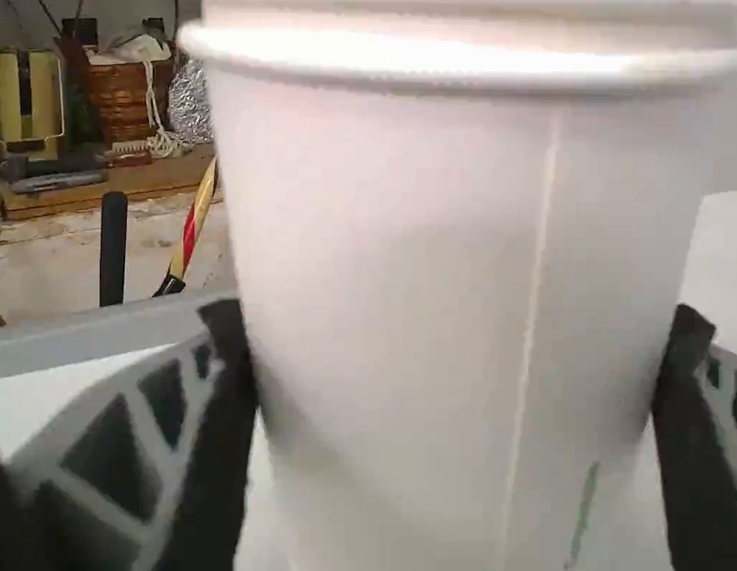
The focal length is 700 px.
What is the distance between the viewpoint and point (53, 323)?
27.4 centimetres

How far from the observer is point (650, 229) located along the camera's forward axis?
2.85 inches

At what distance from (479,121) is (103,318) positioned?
246 millimetres

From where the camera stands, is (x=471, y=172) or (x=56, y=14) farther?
(x=56, y=14)

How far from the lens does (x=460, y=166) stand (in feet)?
0.212

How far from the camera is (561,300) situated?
73 mm

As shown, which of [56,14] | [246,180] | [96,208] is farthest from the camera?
[56,14]

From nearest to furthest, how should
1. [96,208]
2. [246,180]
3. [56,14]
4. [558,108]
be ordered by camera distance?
[558,108], [246,180], [96,208], [56,14]

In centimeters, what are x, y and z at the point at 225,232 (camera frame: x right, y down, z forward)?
(-23.9, -8.3, 118.5)

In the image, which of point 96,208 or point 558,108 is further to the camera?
point 96,208

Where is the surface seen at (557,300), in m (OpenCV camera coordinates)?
(0.020, 0.002, 0.073)

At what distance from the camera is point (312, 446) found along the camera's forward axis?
0.311ft

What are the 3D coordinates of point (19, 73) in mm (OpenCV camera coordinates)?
(-588, -338, 1142)

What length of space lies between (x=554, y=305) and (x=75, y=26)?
1527 mm

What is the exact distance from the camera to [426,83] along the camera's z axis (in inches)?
2.36

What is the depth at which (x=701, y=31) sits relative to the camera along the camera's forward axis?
0.200 ft

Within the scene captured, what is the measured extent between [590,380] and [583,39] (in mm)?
41

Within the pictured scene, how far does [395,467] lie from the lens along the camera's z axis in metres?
0.088

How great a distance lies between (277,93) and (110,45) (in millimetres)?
1399

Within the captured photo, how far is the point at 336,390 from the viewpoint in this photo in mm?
86

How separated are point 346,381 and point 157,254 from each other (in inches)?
42.69

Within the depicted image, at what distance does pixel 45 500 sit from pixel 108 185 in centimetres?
113.2
